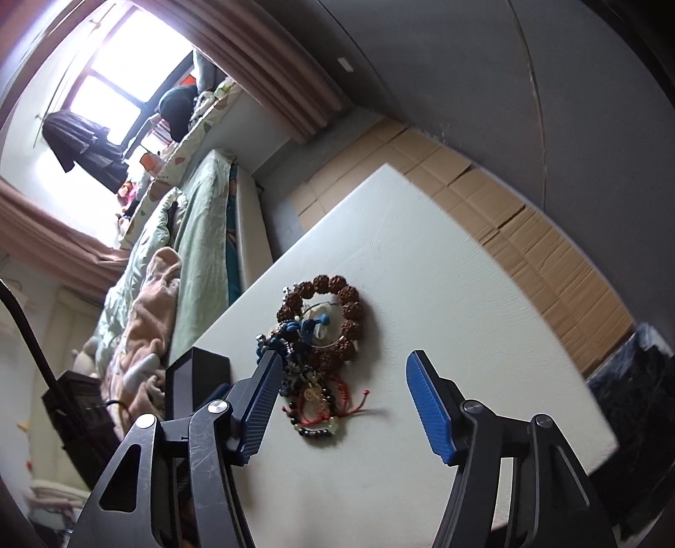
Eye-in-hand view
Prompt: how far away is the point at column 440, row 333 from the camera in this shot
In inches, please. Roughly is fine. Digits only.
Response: 7

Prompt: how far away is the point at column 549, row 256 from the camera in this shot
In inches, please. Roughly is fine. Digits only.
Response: 20

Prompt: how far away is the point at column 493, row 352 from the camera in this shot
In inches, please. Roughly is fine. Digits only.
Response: 6

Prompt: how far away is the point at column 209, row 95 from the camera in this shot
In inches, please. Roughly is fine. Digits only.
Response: 47

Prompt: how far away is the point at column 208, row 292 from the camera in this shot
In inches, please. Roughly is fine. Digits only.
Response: 22

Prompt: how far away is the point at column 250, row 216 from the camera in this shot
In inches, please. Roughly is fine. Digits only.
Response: 42

